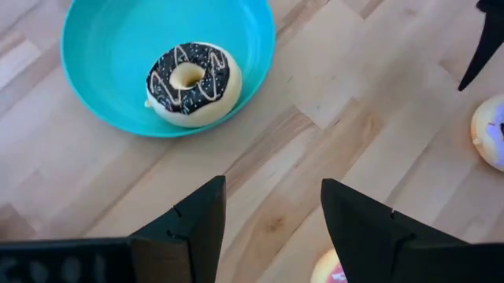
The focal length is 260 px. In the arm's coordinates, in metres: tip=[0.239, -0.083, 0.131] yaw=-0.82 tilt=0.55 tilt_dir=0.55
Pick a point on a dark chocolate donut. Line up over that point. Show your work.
Dark chocolate donut: at (189, 79)
Spot straight below the gripper: (248, 192)
Error right in the image: about -0.056 m
Error up in the image: about 0.099 m
Image right, in the arm's axes = (cos(yaw), sin(yaw)) = (cos(-0.82), sin(-0.82)) = (0.682, -0.731)
Image up, in the arm's axes = (-sin(yaw), cos(yaw)) = (0.731, 0.682)
Move = error right * image right + error up * image up = -0.056 * (0.682, -0.731) + 0.099 * (0.731, 0.682) = (0.034, 0.108) m
Goal = tip + move = (0.239, -0.083) + (0.034, 0.108) = (0.273, 0.025) m
Distance to move = sqrt(0.034^2 + 0.108^2) = 0.113 m
Lined up already (within 0.02 m)? 0.113 >= 0.02, so no
